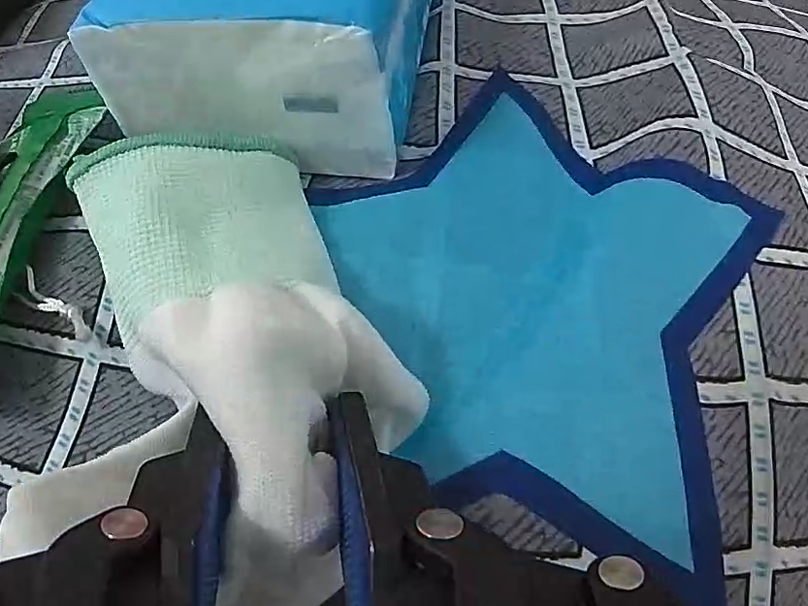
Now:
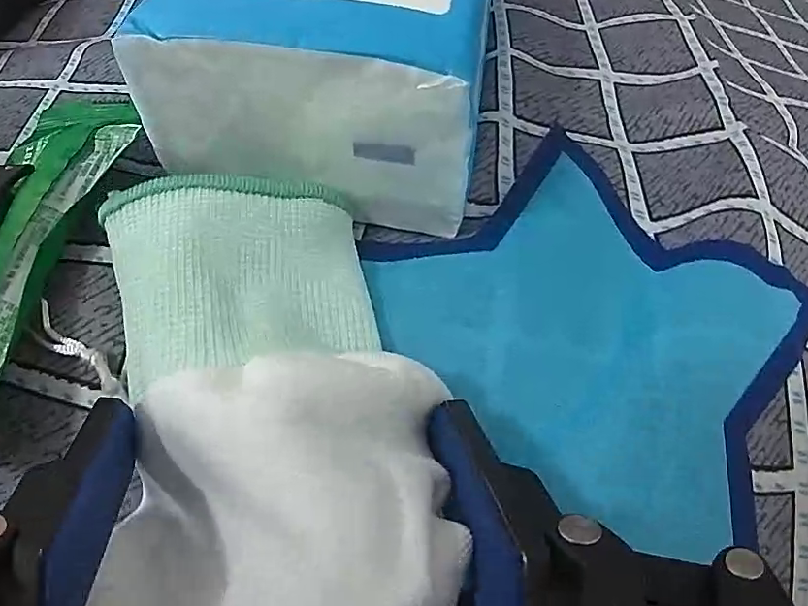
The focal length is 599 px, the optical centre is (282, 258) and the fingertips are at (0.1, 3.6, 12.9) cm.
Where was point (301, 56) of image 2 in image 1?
[226, 27]
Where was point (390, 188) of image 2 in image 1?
[324, 137]
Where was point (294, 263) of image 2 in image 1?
[248, 207]
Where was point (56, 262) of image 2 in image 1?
[39, 233]
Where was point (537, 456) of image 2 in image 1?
[473, 375]
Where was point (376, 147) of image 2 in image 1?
[303, 101]
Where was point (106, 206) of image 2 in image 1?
[74, 168]
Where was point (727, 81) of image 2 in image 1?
[674, 11]
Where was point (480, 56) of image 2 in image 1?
[413, 10]
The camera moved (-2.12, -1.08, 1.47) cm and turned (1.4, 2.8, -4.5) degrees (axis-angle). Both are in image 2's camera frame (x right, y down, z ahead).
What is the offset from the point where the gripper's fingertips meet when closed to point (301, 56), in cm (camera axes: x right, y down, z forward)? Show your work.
Match in image 1: (226, 27)
Lens distortion: small
Without the rotation = (226, 27) rotated by (-1.4, -2.8, 4.5) degrees = (215, 38)
Shift in x = 215 - 301 = -86 px
Pixels from centre = 215 - 282 = -67 px
Depth = (focal length × move right - pixels from centre × move ahead) / shift = (599 × (-2.12) - (-67) × 1.47) / (-86) = (-1269.88 - (-98.49)) / (-86) = -1171.39 / (-86) = 13.6 cm
Right of the camera ≈ 0.5 cm
Down from the camera ≈ -4.8 cm
Offset = (right, down, depth) - fingertips = (0.5, -4.8, 13.6) - (0.1, 3.6, 12.9) = (0.4, -8.4, 0.7) cm
Between the fingers? no
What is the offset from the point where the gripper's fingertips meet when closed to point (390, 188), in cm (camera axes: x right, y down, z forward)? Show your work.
Match in image 1: (324, 137)
Lens distortion: small
Without the rotation = (324, 137) rotated by (-1.4, -2.8, 4.5) degrees = (303, 155)
Shift in x = 303 - 390 = -87 px
Pixels from centre = 303 - 282 = 21 px
Depth = (focal length × move right - pixels from centre × move ahead) / shift = (599 × (-2.12) - 21 × 1.47) / (-87) = (-1269.88 - 30.87) / (-87) = -1300.75 / (-87) = 15.0 cm
Right of the camera = (x - centre x) × depth / focal length = (390 - 282) × 15.0 / 599 = 2.7 cm
Down from the camera = (y - centre y) × depth / focal length = (188 - 258) × 15.0 / 599 = -1.8 cm
Offset = (right, down, depth) - fingertips = (2.7, -1.8, 15.0) - (0.1, 3.6, 12.9) = (2.6, -5.4, 2.1) cm
Between the fingers? no
